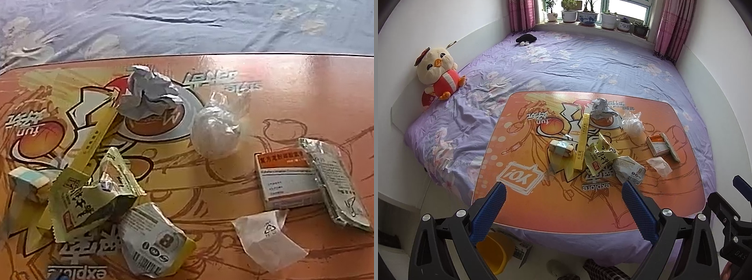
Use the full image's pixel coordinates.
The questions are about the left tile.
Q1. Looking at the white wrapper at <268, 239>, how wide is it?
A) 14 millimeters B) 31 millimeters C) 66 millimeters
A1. B

